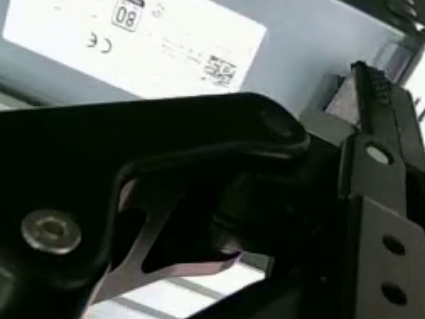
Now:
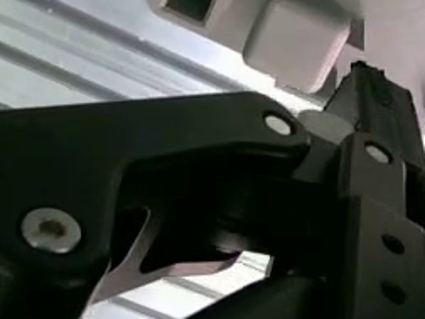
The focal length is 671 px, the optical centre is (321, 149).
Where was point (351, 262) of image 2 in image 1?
on the gripper
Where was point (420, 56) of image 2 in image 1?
out of view
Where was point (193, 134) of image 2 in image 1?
on the gripper
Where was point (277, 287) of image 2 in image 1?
on the gripper
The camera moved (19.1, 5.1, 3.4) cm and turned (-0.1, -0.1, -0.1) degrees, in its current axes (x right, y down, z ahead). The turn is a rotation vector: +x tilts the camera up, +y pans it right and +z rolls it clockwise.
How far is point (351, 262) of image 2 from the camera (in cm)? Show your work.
Match in image 1: it moves with the camera, so can't triangulate
Depth ≈ 8.7 cm
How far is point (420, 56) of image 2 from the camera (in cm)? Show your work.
Match in image 1: out of view, so can't triangulate
Depth ≈ 36.8 cm
